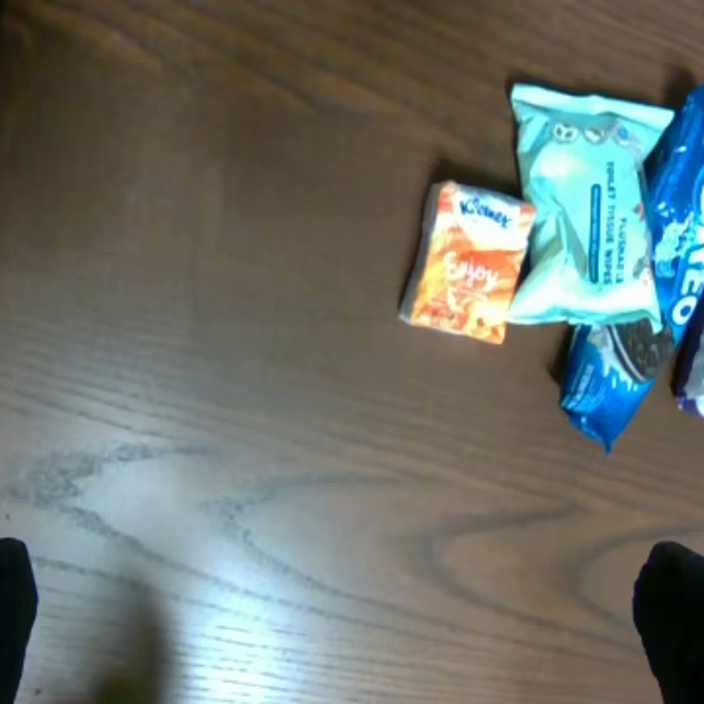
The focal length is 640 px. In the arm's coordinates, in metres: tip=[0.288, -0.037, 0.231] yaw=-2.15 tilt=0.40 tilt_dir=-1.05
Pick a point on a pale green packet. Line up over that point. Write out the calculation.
Pale green packet: at (589, 135)
Going straight down, the gripper lands at: (242, 369)
Error right in the picture: about 0.167 m
Error up in the picture: about 0.120 m
Picture right, in the arm's axes = (cos(yaw), sin(yaw)) = (cos(-2.15), sin(-2.15)) = (-0.547, -0.837)
Picture up, in the arm's axes = (-sin(yaw), cos(yaw)) = (0.837, -0.547)
Move = error right * picture right + error up * picture up = 0.167 * (-0.547, -0.837) + 0.120 * (0.837, -0.547) = (0.009, -0.205) m
Target = tip + move = (0.288, -0.037) + (0.009, -0.205) = (0.297, -0.242) m
Length of the move = sqrt(0.009^2 + (-0.205)^2) = 0.205 m
Lined up already (within 0.02 m)? 0.205 >= 0.02, so no
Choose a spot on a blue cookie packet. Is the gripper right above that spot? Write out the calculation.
Blue cookie packet: at (620, 352)
Going straight down, the gripper lands at: (242, 369)
Error right in the picture: about 0.195 m
Error up in the picture: about 0.012 m
Picture right, in the arm's axes = (cos(yaw), sin(yaw)) = (cos(-2.15), sin(-2.15)) = (-0.547, -0.837)
Picture up, in the arm's axes = (-sin(yaw), cos(yaw)) = (0.837, -0.547)
Move = error right * picture right + error up * picture up = 0.195 * (-0.547, -0.837) + 0.012 * (0.837, -0.547) = (-0.097, -0.170) m
Target = tip + move = (0.288, -0.037) + (-0.097, -0.170) = (0.191, -0.207) m
Length of the move = sqrt((-0.097)^2 + (-0.170)^2) = 0.196 m
Lined up (within 0.02 m)? 0.196 >= 0.02, so no
